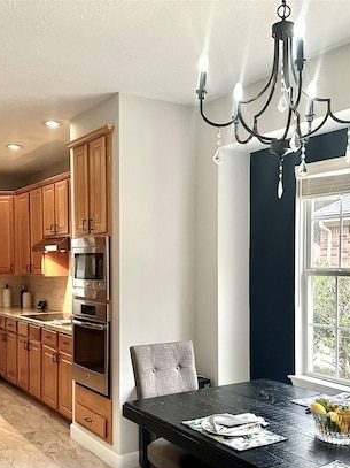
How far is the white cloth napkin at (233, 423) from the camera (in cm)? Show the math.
Opposite edges: (207, 425), (268, 423)
Actual size ≈ 25.6 cm
Size in the image = √((268 - 207)² + (425 - 423)²) = 61 px
Focal length ≈ 520 px
Depth = focal length × actual size / size in the image = 520 × 25.6 / 61 = 218.2 cm
